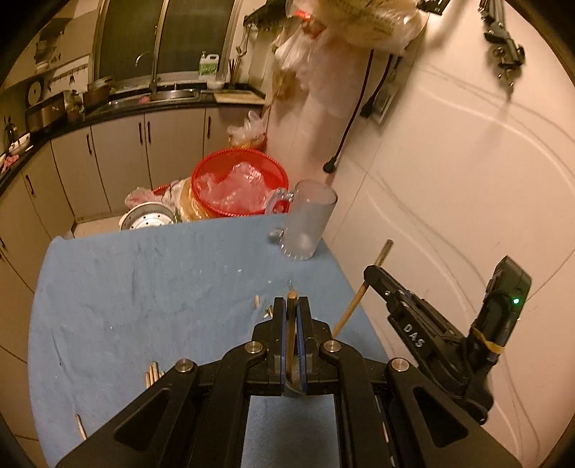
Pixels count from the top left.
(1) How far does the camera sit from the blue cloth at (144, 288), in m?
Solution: 0.327
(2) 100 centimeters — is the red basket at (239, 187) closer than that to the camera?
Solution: yes
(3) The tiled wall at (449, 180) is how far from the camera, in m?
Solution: 0.300
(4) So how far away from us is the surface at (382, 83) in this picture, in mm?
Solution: 364
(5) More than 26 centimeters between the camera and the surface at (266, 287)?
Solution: yes
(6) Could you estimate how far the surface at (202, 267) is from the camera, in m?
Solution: 0.390
